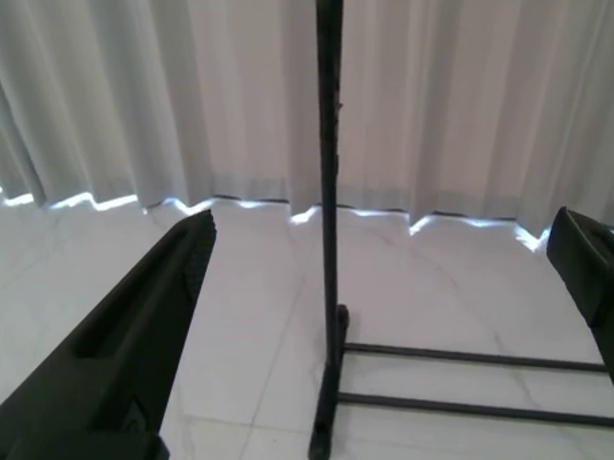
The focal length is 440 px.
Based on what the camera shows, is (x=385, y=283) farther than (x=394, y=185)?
No

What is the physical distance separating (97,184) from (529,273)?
1471mm

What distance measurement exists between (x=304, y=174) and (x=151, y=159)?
20.75 inches

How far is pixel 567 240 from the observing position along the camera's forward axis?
0.199 metres

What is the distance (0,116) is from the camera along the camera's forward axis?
1493mm

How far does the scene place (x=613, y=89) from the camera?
3.748ft

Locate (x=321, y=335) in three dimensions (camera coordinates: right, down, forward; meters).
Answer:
(0.041, 0.258, 1.068)

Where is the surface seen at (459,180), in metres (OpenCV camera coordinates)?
(0.515, -0.167, 1.427)

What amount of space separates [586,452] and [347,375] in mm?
484

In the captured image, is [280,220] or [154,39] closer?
[154,39]

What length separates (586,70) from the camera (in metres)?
1.138

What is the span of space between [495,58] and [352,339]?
880 mm

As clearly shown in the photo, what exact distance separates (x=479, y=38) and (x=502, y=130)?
0.282m

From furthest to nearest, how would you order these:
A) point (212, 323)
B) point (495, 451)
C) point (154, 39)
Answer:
point (154, 39), point (212, 323), point (495, 451)

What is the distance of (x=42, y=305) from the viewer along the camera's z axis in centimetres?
119.6

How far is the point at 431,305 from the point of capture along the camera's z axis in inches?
44.96

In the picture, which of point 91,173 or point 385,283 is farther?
point 91,173

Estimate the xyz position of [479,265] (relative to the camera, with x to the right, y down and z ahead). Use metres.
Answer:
(0.525, 0.106, 1.277)

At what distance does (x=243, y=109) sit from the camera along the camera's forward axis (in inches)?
56.87

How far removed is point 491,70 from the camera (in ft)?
4.018

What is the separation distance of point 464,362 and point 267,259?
0.645m

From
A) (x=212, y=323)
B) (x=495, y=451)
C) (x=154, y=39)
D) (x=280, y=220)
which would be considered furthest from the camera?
(x=280, y=220)

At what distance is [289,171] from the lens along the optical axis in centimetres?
146.9
